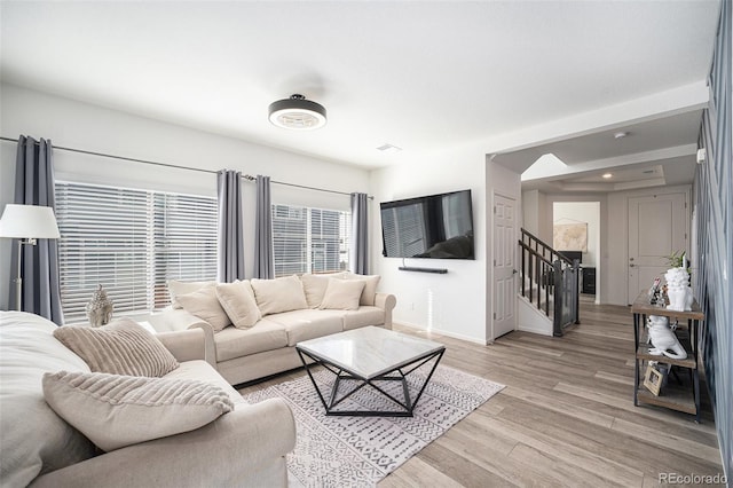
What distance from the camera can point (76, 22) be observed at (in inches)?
76.2

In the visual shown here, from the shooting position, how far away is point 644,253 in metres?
6.30

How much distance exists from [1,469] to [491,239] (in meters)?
4.28

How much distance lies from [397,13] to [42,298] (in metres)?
3.52

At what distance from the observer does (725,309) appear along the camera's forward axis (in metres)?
1.72

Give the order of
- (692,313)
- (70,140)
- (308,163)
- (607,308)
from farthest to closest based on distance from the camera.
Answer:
1. (607,308)
2. (308,163)
3. (70,140)
4. (692,313)

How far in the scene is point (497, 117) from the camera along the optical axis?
11.0 ft

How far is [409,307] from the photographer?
501 cm

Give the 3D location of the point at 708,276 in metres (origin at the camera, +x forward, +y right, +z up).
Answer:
(2.61, 2.83, -0.27)

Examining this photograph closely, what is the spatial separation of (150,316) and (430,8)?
3.65 metres

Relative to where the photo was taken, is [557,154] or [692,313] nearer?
[692,313]

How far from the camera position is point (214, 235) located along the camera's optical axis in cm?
385

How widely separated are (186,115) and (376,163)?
2767mm

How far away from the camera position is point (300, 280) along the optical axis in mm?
4086

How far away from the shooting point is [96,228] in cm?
308

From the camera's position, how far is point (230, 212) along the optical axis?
12.5ft

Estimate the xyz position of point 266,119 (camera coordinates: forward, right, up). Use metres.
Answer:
(3.41, -1.08, 1.34)

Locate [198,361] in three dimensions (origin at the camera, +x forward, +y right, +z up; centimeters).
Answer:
(223, -119, -83)

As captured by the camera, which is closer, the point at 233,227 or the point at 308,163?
the point at 233,227

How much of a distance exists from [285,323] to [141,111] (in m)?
2.59

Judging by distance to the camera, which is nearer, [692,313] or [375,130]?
[692,313]

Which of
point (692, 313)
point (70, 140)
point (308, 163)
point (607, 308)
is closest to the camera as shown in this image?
point (692, 313)

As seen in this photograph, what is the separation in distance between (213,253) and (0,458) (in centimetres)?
330
